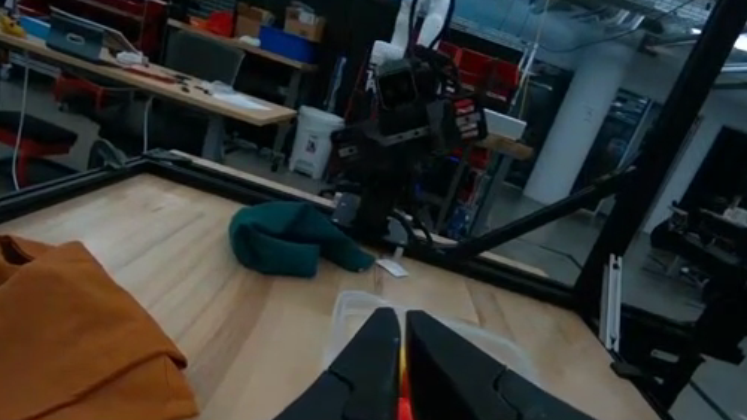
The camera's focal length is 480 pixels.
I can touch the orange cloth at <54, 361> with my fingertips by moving 21cm left, 11cm down and 17cm forward.
